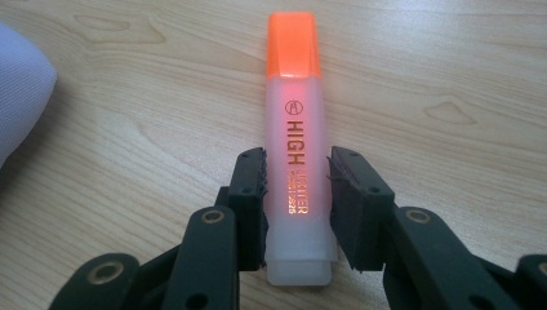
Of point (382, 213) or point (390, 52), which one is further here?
point (390, 52)

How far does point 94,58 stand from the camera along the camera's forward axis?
0.148m

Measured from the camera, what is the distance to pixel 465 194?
109 millimetres

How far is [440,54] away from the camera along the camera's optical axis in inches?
5.39

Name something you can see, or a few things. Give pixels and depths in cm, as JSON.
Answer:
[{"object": "table", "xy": [452, 83], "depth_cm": 13.0}, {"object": "orange highlighter", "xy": [294, 146], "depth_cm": 8.9}]

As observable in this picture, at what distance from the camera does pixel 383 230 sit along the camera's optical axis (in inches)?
2.77

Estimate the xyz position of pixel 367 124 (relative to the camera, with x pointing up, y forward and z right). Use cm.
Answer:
(1.3, 12.4, 4.2)

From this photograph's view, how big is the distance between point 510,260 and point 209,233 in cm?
10.6

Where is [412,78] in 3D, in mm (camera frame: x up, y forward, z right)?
(36, 132, 66)

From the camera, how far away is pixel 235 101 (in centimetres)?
13.2

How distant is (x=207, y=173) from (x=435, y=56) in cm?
12.3

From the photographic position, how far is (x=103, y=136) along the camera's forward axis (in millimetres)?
128

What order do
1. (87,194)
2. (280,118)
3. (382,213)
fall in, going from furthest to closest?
(87,194), (280,118), (382,213)

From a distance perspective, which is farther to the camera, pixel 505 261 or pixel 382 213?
pixel 505 261

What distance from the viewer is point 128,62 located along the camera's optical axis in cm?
14.5

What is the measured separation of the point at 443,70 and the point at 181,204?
0.134 meters

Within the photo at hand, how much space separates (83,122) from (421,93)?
0.520 feet

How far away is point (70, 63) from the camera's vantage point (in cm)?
14.7
